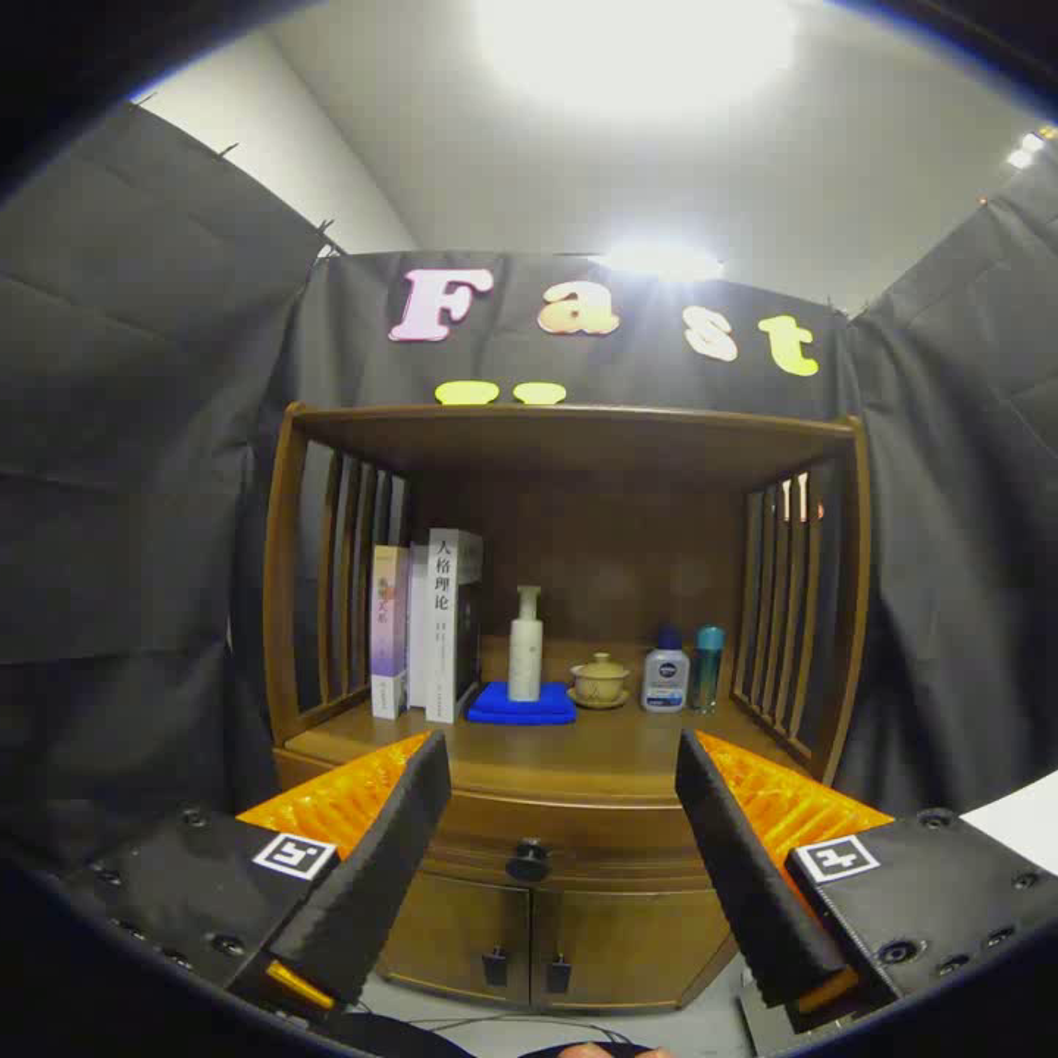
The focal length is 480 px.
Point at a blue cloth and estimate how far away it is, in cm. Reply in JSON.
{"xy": [495, 710], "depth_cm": 56.1}
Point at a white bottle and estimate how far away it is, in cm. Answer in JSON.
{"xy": [528, 629], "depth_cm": 62.7}
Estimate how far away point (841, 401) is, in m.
1.33
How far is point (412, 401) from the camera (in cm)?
114.9
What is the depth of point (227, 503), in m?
0.86
